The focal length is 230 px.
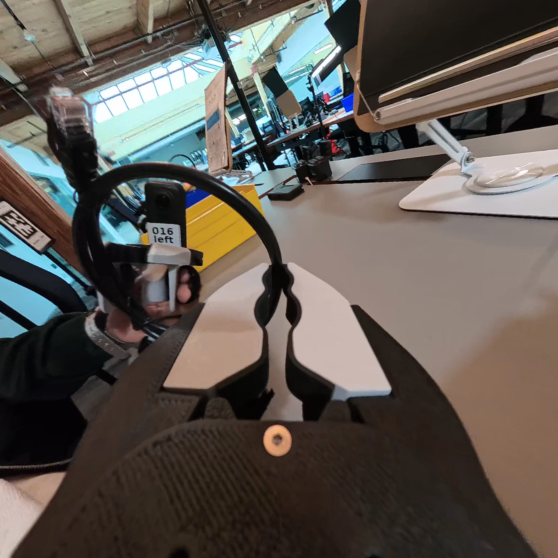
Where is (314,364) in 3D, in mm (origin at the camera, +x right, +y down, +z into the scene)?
(11, 26, 72)

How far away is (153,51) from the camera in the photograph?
467.9 cm

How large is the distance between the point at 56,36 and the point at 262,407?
21.219 ft

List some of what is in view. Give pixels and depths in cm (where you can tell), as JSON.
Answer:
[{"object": "cable", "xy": [87, 235]}, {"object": "grey table", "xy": [392, 271], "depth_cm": 27.5}]

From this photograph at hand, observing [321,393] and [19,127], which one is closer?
[321,393]

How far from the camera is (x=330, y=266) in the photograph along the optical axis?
33.6 centimetres

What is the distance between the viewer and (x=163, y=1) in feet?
13.988

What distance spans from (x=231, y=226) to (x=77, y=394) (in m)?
2.102

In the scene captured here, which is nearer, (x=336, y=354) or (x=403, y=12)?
(x=336, y=354)

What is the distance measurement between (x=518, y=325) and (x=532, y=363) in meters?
0.031

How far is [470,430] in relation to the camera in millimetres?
141

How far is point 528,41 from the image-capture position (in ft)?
0.595

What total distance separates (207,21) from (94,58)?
5.046 metres

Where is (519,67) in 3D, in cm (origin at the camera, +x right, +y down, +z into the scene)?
(18.7, -16.5, 18.2)

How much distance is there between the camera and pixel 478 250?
24.5 centimetres

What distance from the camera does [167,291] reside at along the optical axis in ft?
0.822

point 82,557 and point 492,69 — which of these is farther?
point 492,69

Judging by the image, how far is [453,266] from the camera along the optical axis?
243 millimetres
